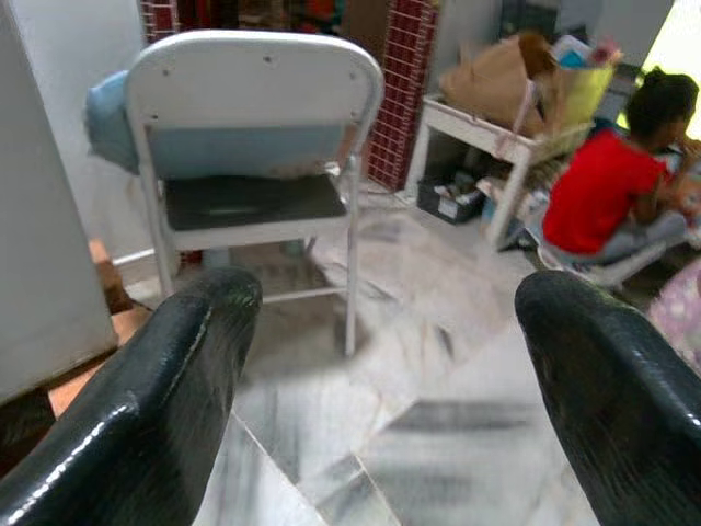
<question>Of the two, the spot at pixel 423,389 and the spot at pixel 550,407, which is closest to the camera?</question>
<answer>the spot at pixel 550,407</answer>
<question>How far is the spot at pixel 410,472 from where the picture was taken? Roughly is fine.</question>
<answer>approximately 90 centimeters</answer>
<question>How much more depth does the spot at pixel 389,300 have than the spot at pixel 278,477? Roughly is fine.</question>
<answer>approximately 45 centimeters</answer>
